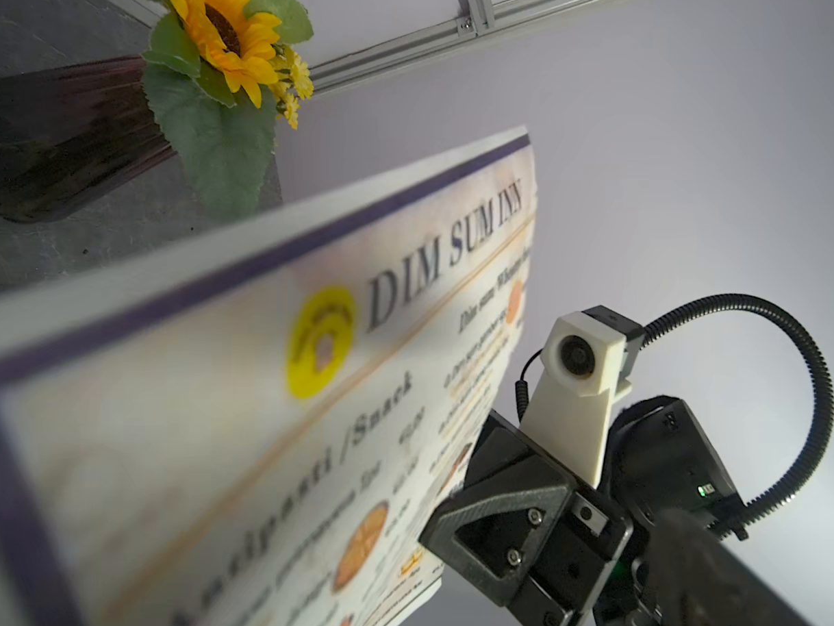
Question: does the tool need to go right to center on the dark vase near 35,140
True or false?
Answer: False

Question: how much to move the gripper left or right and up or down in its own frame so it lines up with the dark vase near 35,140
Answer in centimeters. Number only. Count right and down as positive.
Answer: (-27.9, -2.4)

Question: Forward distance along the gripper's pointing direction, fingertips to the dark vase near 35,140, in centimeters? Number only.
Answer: 26.5

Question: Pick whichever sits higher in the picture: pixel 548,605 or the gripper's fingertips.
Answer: The gripper's fingertips

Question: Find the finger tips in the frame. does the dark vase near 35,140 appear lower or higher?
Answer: Higher

